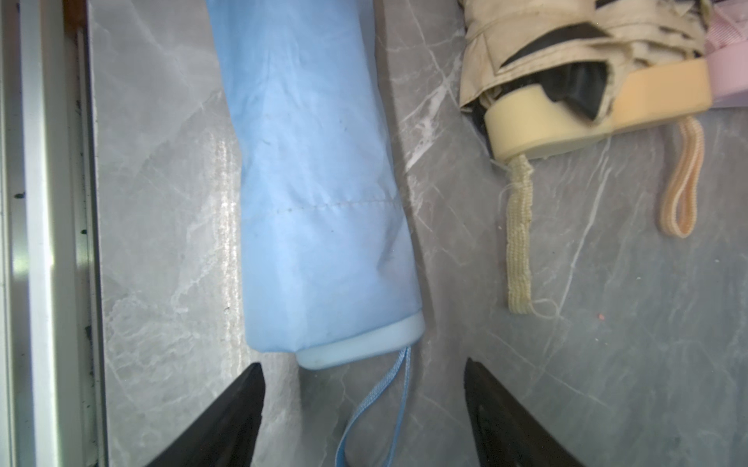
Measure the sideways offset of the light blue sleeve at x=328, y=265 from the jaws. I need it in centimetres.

1.4 cm left to line up with the light blue sleeve at x=328, y=265.

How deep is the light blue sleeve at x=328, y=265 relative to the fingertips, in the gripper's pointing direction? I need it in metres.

Something like 0.013 m.

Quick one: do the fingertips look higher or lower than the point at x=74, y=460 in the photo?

The fingertips are higher in the photo.

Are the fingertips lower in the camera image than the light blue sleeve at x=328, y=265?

Yes.

